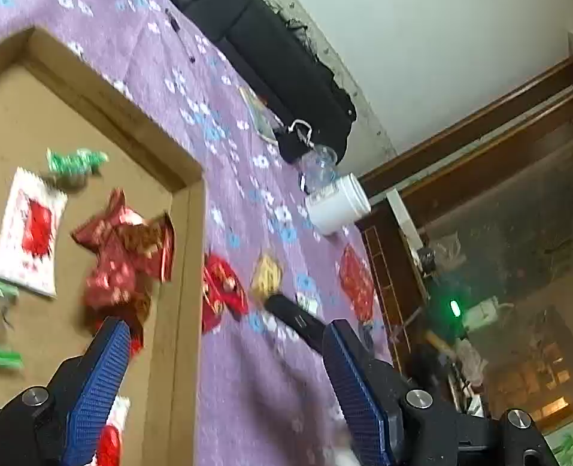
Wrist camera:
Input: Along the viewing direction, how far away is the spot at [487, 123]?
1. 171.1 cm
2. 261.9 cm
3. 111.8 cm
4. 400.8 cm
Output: 1
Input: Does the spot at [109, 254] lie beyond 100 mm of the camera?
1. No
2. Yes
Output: 2
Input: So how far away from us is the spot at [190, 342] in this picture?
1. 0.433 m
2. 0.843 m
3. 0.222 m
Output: 3
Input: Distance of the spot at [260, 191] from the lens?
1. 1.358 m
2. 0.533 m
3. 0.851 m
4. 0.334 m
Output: 2
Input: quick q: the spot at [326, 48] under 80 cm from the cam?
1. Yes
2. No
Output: 2
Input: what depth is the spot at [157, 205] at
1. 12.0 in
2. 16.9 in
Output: 1
